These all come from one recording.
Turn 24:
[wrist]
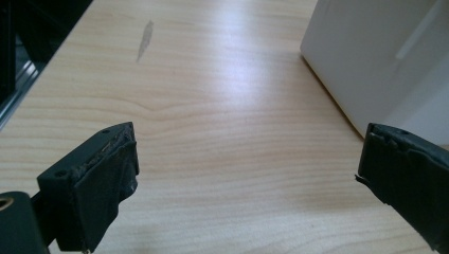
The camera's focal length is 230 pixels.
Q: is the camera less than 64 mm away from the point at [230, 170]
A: No.
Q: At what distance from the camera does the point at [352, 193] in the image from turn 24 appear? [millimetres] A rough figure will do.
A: 158
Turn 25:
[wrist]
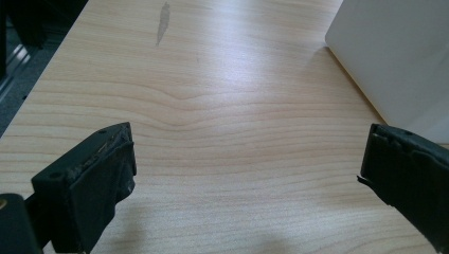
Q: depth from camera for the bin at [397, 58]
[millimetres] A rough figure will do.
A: 179
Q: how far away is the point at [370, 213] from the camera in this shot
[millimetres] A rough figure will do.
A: 135
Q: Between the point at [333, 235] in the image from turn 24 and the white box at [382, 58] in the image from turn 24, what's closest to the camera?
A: point at [333, 235] in the image from turn 24
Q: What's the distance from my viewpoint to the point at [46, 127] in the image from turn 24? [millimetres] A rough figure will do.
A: 154
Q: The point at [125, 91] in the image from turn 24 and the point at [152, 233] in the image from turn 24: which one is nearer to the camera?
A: point at [152, 233] in the image from turn 24
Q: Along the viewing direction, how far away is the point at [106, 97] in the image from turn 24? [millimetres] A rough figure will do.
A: 183
